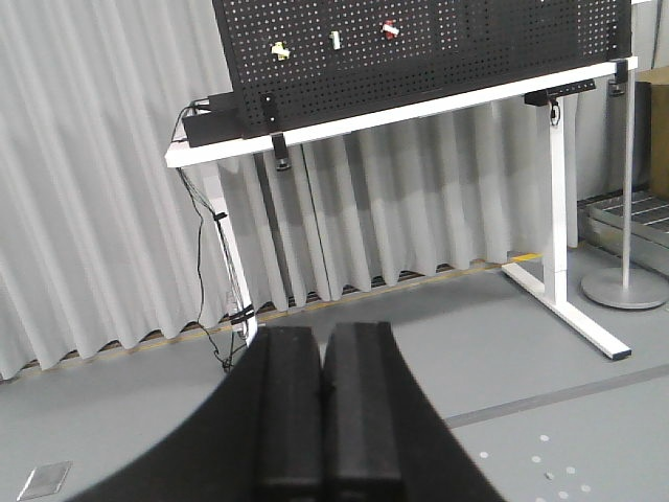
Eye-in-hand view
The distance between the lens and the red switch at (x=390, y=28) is 115 centimeters.
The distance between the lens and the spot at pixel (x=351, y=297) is 214 centimeters.
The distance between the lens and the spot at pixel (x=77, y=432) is 163 centimeters.
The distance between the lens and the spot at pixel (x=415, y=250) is 214 centimeters.
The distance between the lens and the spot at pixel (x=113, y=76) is 177 centimeters.
